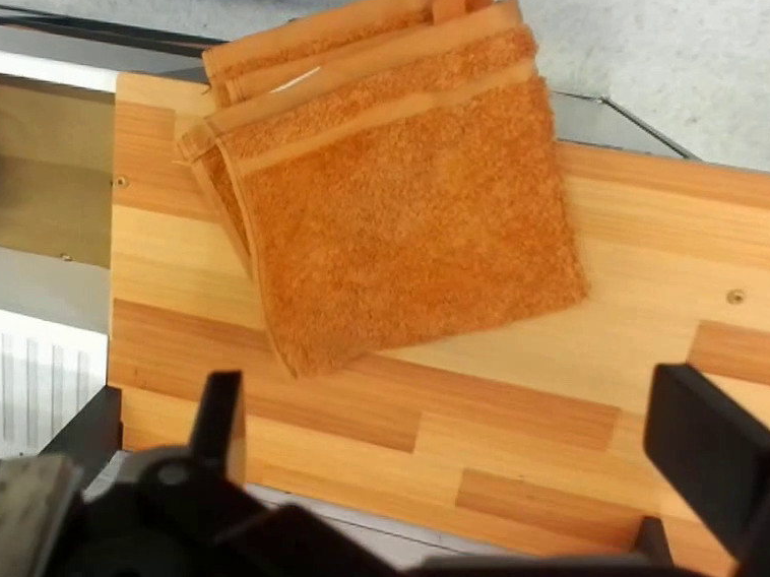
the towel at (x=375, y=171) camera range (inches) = 15.1
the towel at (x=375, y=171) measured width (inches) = 7.1
